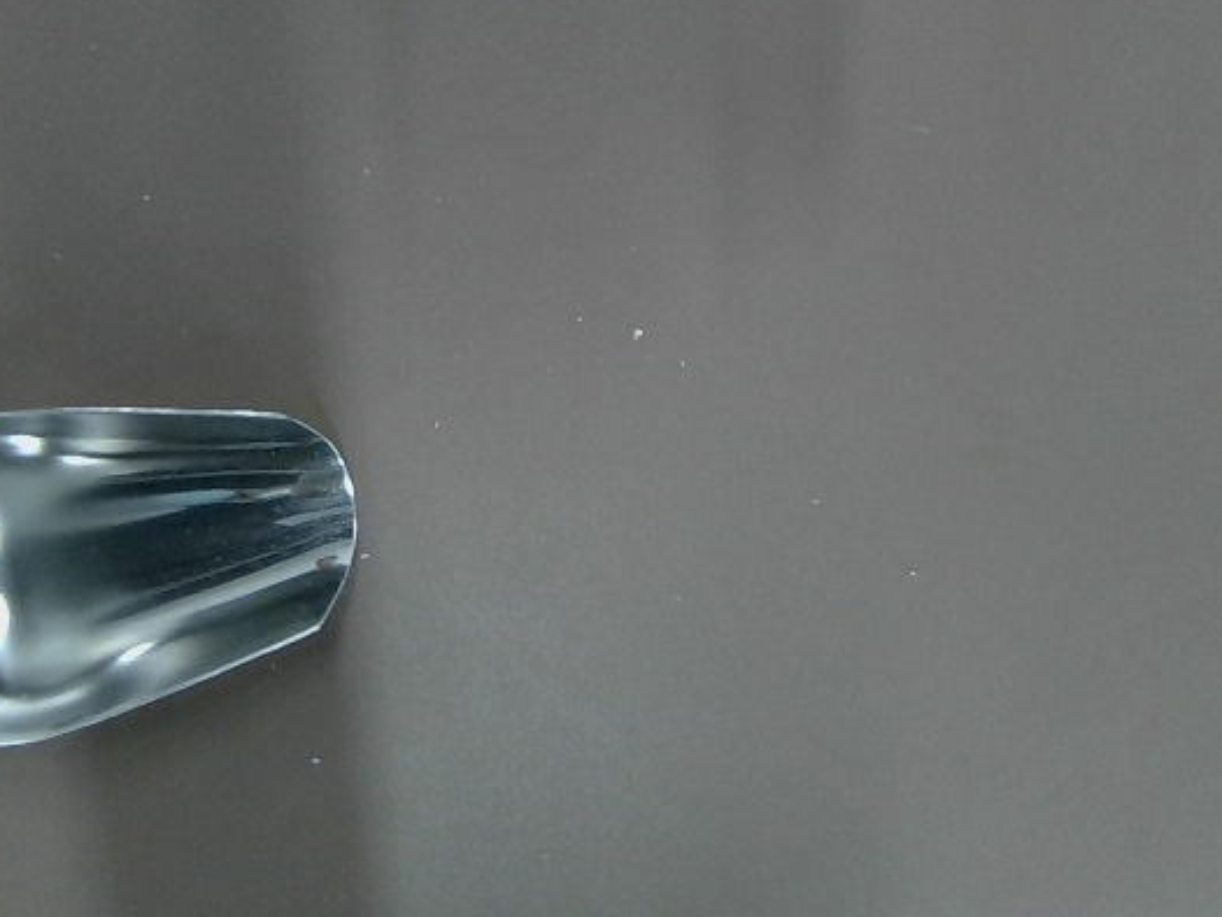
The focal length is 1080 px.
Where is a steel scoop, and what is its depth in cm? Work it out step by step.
Location: (33, 573)
Opposite edges: (60, 409), (78, 727)
Apparent span = sqrt((78 - 60)^2 + (727 - 409)^2) = 319 px
Physical span ≈ 9.5 cm
Distance = focal length * physical span / apparent span = 1080 * 9.5 / 319 = 32.2 cm
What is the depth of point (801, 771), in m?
0.359
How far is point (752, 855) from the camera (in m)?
0.362
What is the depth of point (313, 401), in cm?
34.5
